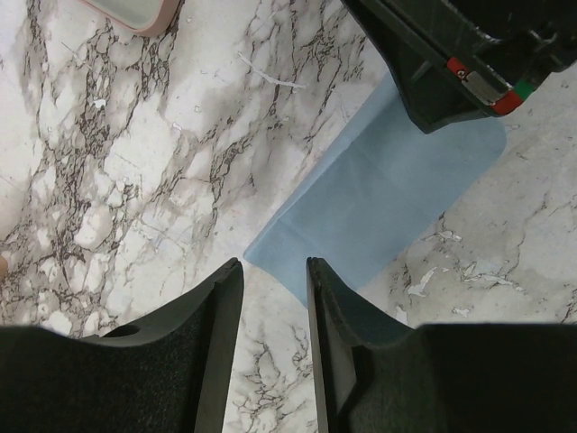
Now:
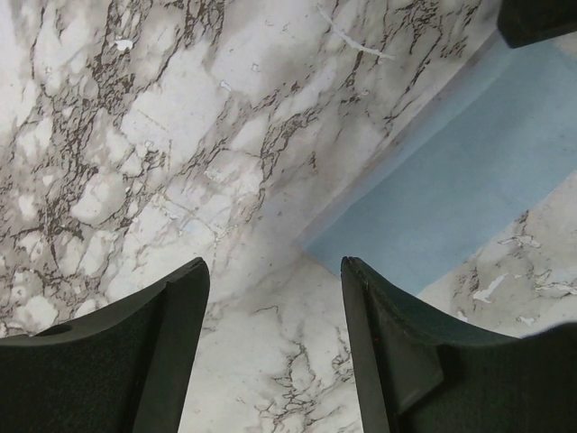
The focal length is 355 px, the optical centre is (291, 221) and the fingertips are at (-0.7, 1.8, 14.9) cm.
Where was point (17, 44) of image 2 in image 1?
[27, 112]
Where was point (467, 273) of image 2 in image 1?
[399, 270]
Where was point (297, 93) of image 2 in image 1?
[232, 125]
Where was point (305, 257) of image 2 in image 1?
[256, 265]
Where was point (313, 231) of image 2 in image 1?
[260, 242]
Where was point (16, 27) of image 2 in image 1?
[25, 100]
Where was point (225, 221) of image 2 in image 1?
[189, 238]
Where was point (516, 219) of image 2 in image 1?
[434, 218]
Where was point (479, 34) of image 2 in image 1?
[372, 58]
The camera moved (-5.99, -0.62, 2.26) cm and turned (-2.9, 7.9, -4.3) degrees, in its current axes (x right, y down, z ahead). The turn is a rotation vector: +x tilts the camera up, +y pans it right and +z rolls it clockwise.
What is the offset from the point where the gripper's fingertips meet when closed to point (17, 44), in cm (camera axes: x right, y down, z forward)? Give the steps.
Same point in image 1: (27, 112)
Lens distortion: small
Corrected for the turn = (27, 112) rotated by (2.9, -7.9, 4.3) degrees = (-53, 52)
Shift in x = -53 - 17 = -70 px
Pixels from centre = -53 - 291 = -344 px
Depth = (focal length · move right - pixels from centre · move ahead) / shift = (355 · (-5.99) - (-344) · 2.26) / (-70) = (-2126.45 - (-777.44)) / (-70) = -1349.01 / (-70) = 19.3 cm
Right of the camera ≈ -15.1 cm
Down from the camera ≈ -9.7 cm
Offset = (right, down, depth) - fingertips = (-15.1, -9.7, 19.3) - (-0.7, 1.8, 14.9) = (-14.4, -11.5, 4.4) cm
Would the fingertips close on that exact spot? no
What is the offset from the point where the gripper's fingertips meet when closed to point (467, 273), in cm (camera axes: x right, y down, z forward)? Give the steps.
Same point in image 1: (399, 270)
Lens distortion: small
Corrected for the turn = (399, 270) rotated by (2.9, -7.9, 4.3) degrees = (344, 256)
Shift in x = 344 - 467 = -123 px
Pixels from centre = 344 - 291 = 53 px
Depth = (focal length · move right - pixels from centre · move ahead) / shift = (355 · (-5.99) - 53 · 2.26) / (-123) = (-2126.45 - 119.78) / (-123) = -2246.23 / (-123) = 18.3 cm
Right of the camera = (x - centre x) · depth / focal length = (467 - 291) · 18.3 / 355 = 9.1 cm
Down from the camera = (y - centre y) · depth / focal length = (273 - 221) · 18.3 / 355 = 2.7 cm
Offset = (right, down, depth) - fingertips = (9.1, 2.7, 18.3) - (-0.7, 1.8, 14.9) = (9.8, 0.9, 3.4) cm
Would the fingertips close on that exact spot? no
